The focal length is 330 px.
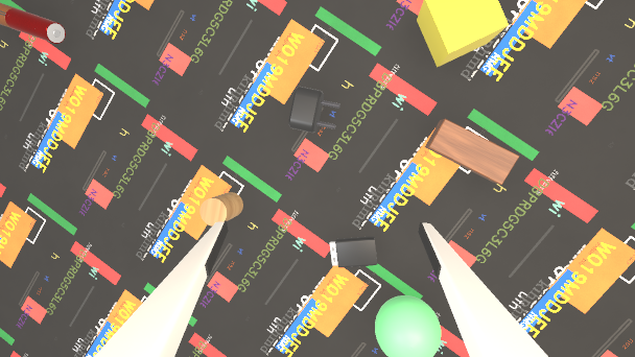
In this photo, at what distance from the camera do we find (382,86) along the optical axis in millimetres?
304

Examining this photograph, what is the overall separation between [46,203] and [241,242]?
229 mm

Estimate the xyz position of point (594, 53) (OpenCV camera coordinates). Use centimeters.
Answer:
(23.2, -10.5, 27.4)

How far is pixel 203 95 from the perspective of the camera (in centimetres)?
33.3

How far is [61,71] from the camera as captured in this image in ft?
1.165

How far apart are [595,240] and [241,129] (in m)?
0.338

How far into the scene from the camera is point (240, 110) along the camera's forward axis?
328 mm

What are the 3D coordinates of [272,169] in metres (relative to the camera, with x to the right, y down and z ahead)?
(-0.045, -0.009, 0.329)

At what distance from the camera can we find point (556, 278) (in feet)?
0.975

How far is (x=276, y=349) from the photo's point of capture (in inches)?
13.71

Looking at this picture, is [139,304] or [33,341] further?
[33,341]

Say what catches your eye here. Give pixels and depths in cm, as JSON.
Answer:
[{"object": "battery", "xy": [26, 22], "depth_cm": 33.2}, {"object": "block", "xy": [471, 151], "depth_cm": 27.6}, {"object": "ball", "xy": [407, 330], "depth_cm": 26.9}, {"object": "plug", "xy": [308, 110], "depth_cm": 29.3}, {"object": "cylinder", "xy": [220, 208], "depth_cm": 30.0}]

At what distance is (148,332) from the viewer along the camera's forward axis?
0.330 ft

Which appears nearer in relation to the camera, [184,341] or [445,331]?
[445,331]

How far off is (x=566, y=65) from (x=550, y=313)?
22.0cm

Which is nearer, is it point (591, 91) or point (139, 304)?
point (591, 91)

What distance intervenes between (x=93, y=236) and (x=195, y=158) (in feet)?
0.495

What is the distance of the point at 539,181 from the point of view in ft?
0.956
